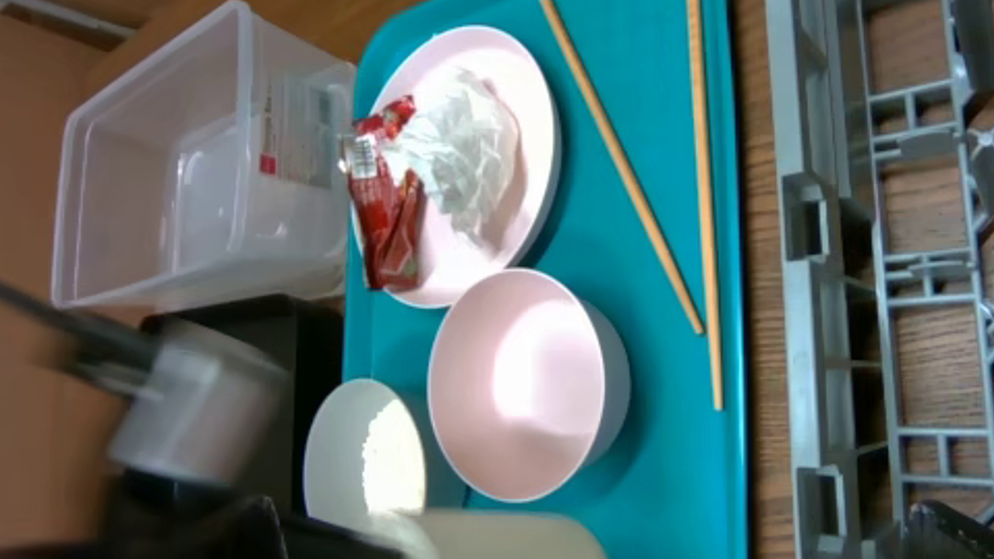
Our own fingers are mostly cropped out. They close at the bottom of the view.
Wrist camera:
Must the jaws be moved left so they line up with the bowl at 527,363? yep
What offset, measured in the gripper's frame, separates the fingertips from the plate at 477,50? 75 mm to the left / 32 mm up / 386 mm forward
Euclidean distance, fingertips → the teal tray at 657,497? approximately 265 mm
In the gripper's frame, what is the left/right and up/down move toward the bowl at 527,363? 38 mm to the left / 131 mm down
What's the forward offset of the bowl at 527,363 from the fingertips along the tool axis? approximately 267 mm
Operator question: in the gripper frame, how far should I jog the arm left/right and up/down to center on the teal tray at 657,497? 34 mm to the right / 171 mm down
